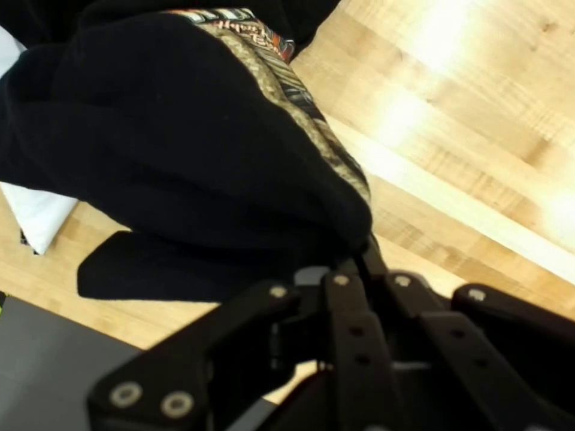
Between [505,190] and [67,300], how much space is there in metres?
0.465

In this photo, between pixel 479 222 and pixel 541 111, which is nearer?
pixel 541 111

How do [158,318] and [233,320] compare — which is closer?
[233,320]

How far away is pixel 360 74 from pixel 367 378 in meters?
0.341

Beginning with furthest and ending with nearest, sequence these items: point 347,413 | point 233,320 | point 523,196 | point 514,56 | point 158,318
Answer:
point 158,318 > point 523,196 > point 514,56 > point 233,320 > point 347,413

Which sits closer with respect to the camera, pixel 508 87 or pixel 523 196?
pixel 508 87

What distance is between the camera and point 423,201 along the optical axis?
436 millimetres

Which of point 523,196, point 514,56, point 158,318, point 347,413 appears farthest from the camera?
point 158,318

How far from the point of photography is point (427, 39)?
0.373 meters

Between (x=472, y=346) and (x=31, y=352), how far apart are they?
80.69 inches

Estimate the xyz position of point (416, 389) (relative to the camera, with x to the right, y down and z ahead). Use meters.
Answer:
(0.026, 0.035, 0.089)

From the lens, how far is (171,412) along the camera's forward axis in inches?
3.27

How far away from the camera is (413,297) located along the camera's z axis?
0.120 m

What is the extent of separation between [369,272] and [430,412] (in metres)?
0.059

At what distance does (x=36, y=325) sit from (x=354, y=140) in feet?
5.699

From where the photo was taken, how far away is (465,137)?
0.410m

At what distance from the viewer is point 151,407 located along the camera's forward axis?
0.080 meters

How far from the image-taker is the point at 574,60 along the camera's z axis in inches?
15.14

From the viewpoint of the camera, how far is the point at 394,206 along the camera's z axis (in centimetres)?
43.7

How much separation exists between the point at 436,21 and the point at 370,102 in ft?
0.267

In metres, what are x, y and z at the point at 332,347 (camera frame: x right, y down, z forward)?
(0.009, 0.027, 0.091)

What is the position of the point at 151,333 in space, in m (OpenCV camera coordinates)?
(-0.153, 0.133, 0.490)

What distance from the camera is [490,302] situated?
11.7 cm
